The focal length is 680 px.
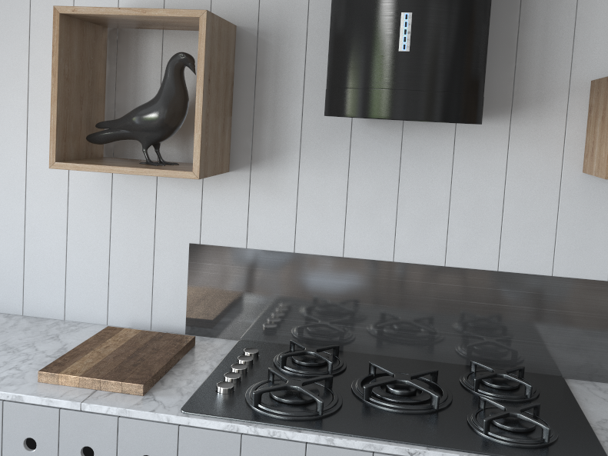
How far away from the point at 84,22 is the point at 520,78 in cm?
129

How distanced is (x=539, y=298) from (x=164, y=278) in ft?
3.80

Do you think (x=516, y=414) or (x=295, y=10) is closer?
(x=516, y=414)

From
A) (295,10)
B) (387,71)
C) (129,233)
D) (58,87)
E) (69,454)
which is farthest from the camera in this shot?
(129,233)

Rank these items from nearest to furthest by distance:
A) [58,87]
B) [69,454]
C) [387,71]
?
[387,71]
[69,454]
[58,87]

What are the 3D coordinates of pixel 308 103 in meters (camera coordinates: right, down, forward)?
(0.01, -0.38, 2.04)

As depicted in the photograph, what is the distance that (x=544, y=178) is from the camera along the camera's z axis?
6.44 feet

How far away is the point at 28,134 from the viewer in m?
2.21

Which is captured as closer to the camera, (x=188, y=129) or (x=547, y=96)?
(x=547, y=96)

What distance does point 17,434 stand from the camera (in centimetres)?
172

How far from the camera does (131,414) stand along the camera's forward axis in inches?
65.3

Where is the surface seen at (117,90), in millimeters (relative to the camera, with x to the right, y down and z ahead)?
(-596, -440, 2139)

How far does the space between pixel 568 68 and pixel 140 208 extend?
1.36m

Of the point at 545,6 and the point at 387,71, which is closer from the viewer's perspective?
the point at 387,71

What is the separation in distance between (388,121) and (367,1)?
1.59 feet

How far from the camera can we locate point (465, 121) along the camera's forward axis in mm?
1641

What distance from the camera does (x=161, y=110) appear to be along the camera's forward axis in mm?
1914

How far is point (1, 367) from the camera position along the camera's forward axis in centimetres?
187

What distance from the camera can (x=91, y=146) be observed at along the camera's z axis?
6.86 ft

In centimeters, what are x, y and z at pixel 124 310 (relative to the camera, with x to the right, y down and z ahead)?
(-59, 27, 225)

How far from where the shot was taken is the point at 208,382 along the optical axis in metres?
1.83

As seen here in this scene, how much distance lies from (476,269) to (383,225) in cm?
30

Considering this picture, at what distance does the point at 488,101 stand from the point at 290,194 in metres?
0.65
